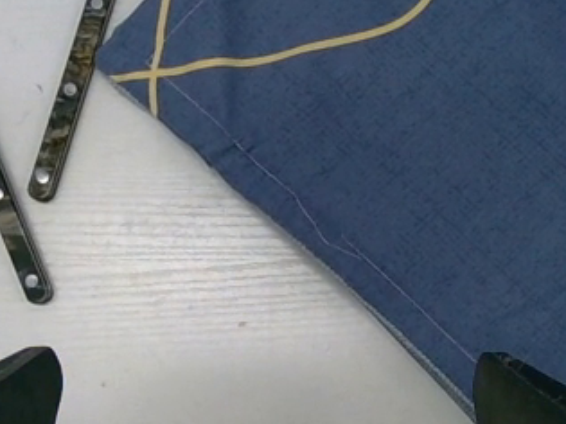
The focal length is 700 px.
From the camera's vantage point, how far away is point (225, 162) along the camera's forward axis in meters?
0.352

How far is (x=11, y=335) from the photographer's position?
1.133ft

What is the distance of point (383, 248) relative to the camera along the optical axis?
1.152 ft

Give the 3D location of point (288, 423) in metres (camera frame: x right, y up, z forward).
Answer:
(0.003, -0.105, 0.342)

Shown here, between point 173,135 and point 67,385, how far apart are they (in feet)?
0.445

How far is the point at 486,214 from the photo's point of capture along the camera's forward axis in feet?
1.169

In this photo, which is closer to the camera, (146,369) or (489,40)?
(146,369)

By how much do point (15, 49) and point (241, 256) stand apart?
15.6cm

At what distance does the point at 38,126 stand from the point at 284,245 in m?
0.138

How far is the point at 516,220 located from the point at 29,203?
24.6 cm

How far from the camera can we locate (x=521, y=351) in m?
0.344

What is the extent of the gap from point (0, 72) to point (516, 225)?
273mm

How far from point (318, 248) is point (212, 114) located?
85 millimetres

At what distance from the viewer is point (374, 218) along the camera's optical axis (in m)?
0.354

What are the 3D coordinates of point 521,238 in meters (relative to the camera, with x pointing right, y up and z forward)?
(0.121, -0.014, 0.354)

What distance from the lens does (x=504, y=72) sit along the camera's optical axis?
1.206 ft

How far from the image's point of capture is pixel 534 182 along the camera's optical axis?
0.360m

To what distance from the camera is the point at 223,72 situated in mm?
361

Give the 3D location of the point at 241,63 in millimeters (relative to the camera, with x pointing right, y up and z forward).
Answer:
(-21, 74, 363)
